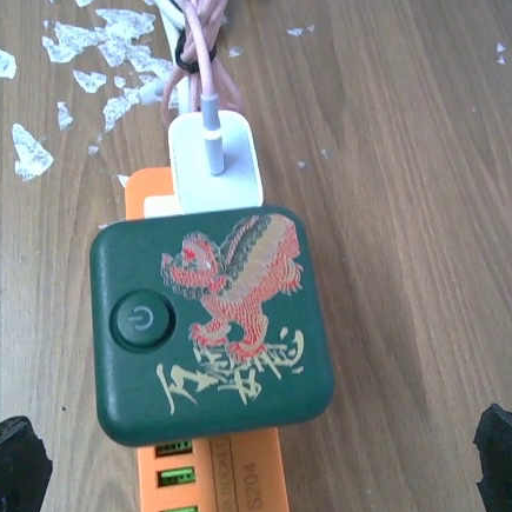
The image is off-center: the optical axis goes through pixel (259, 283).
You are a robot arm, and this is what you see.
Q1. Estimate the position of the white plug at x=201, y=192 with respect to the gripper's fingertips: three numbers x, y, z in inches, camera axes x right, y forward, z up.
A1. [-0.7, 1.9, 2.4]

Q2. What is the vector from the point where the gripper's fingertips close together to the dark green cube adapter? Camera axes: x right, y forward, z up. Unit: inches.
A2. [-0.5, 0.6, 0.8]

